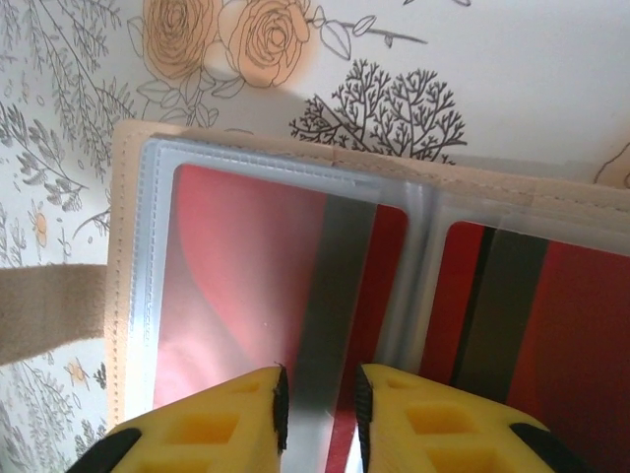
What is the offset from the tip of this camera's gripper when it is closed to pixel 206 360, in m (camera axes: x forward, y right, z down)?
(0.014, -0.032, -0.001)

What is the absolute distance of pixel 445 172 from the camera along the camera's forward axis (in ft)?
0.26

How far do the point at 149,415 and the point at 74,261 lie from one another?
0.15 meters

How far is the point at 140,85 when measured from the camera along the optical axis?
0.460 feet

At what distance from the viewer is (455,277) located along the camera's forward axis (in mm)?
76

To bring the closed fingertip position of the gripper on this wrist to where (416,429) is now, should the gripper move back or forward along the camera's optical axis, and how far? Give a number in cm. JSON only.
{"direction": "back", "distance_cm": 2.2}

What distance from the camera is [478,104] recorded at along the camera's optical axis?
0.256 feet

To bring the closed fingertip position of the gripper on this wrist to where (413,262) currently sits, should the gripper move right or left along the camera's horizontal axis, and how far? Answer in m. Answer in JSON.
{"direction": "right", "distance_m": 0.019}

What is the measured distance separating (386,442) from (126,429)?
1.68 inches

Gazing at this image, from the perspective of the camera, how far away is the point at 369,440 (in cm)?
7.7

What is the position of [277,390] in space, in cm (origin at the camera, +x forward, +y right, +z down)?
(7.8, -0.8, 3.1)

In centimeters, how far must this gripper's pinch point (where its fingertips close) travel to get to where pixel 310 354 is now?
0.7

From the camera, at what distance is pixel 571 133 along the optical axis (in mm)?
70

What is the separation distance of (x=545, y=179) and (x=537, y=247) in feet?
0.04

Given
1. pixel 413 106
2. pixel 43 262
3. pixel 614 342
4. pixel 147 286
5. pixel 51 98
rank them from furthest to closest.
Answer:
pixel 43 262, pixel 51 98, pixel 147 286, pixel 413 106, pixel 614 342

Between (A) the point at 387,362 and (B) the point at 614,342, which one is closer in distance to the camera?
(B) the point at 614,342

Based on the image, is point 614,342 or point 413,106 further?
point 413,106

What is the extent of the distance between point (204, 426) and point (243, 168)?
57 millimetres

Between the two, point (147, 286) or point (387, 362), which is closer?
point (387, 362)

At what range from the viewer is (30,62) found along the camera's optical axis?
187 millimetres

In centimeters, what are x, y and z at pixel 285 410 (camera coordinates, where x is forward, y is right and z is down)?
(9.2, -0.8, 4.2)

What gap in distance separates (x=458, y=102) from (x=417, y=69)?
0.01 meters

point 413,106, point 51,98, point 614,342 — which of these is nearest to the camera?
point 614,342

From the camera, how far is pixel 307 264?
90 millimetres

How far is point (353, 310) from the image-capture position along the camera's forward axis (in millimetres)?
87

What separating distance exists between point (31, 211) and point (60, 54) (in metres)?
0.09

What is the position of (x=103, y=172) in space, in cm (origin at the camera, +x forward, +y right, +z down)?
(16.0, -9.0, -2.6)
